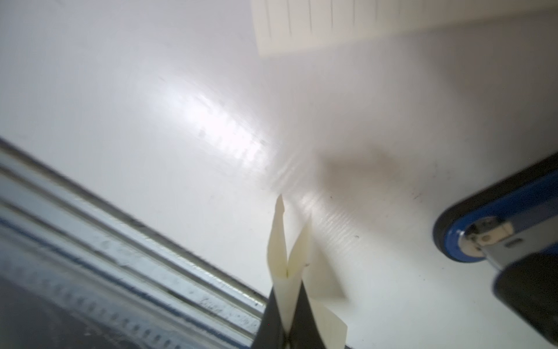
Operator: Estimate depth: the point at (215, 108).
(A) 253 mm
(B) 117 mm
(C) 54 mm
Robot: (B) 117 mm
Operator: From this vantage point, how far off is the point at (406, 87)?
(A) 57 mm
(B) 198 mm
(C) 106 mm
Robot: (C) 106 mm
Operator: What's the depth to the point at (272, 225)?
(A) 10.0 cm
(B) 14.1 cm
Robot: (B) 14.1 cm
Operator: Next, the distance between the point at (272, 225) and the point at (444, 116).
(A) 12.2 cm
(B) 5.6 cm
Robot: (A) 12.2 cm
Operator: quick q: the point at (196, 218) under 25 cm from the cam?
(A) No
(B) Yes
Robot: (B) Yes
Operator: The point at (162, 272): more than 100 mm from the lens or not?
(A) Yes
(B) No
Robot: (A) Yes
